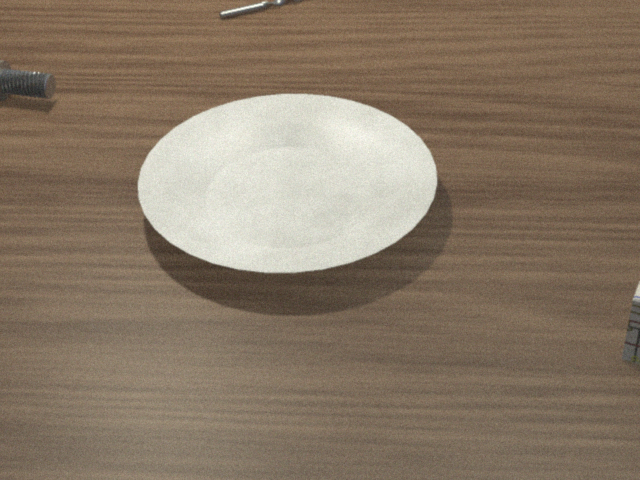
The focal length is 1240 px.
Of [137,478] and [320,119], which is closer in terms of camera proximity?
[137,478]

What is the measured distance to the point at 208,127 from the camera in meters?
0.714

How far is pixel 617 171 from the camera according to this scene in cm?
69.7

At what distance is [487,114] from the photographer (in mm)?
744

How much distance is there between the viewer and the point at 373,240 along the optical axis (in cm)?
63.2

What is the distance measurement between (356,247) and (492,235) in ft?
0.255

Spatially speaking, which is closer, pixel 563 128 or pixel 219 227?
pixel 219 227

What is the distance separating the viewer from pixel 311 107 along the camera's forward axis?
2.384 ft

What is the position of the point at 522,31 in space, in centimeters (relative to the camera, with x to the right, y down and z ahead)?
(13.3, -13.7, 81.9)

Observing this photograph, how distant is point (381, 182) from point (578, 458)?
20.7 cm

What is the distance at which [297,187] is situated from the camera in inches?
26.99

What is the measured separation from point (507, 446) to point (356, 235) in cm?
15.1

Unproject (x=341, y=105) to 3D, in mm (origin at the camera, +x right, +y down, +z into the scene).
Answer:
(13, -78, 725)

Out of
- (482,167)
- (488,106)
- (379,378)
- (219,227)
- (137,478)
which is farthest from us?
(488,106)

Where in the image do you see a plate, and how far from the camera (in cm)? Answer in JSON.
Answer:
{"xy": [287, 183], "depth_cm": 68.9}

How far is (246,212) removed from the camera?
0.669 metres

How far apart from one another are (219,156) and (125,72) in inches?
4.87

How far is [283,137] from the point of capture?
718 millimetres
